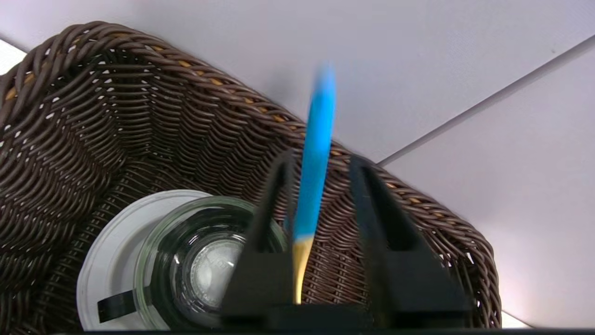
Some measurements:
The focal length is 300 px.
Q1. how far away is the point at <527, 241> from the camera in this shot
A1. 21.3 centimeters

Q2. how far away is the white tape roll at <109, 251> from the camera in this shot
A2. 17.3 centimeters

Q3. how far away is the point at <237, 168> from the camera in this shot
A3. 21.9 centimeters

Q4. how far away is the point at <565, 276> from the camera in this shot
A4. 23.3 centimeters

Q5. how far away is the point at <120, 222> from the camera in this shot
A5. 17.9 centimeters

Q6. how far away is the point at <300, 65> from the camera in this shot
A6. 15.6 centimeters

